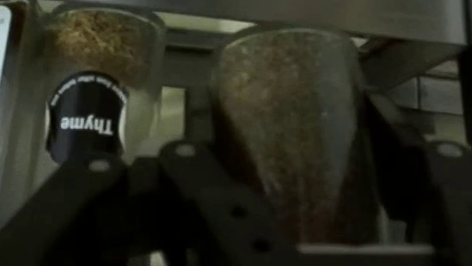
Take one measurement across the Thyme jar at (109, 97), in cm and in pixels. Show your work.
Real size ≈ 3.7 cm
Opposite edges: (46, 93), (157, 101)
Size in pixels = √((157 − 46)² + (101 − 93)²) = 111 px
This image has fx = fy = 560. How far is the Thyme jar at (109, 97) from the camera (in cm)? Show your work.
Depth = focal length × real size / size in pixels = 560 × 3.7 / 111 = 18.7 cm
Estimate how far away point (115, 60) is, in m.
0.19
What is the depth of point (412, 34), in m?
0.16
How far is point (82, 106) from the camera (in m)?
0.18
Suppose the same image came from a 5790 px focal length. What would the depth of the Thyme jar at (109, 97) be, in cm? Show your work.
Depth = focal length × real size / size in pixels = 5790 × 3.7 / 111 = 193.0 cm
